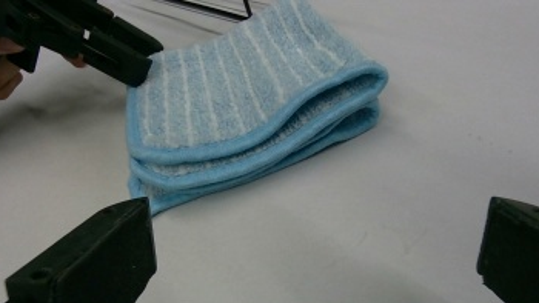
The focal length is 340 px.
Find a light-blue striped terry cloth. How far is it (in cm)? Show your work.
Position in the image: (250, 99)
Edges: (129, 151), (356, 51)
Size in the image = sqrt((356 - 129)^2 + (151 - 51)^2) = 248 px
Real size: about 13.6 cm
Depth = focal length * real size / size in the image = 340 * 13.6 / 248 = 18.6 cm
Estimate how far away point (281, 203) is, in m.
0.171
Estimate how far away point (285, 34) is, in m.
0.224
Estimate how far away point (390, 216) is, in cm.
15.4
